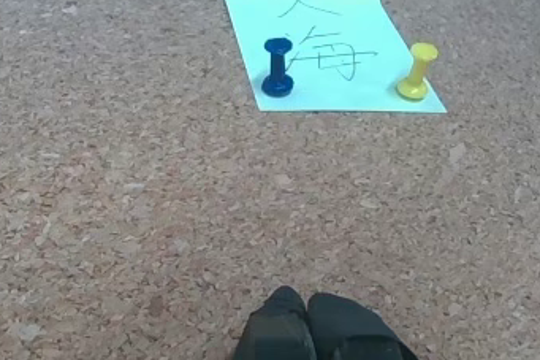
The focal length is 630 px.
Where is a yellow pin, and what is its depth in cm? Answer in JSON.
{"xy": [420, 70], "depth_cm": 15.9}
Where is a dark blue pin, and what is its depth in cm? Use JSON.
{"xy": [277, 64], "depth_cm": 15.2}
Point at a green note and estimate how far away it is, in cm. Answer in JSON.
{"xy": [322, 21], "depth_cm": 18.7}
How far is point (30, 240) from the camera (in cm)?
11.6
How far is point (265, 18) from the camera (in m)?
0.183
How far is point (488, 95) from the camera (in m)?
0.172
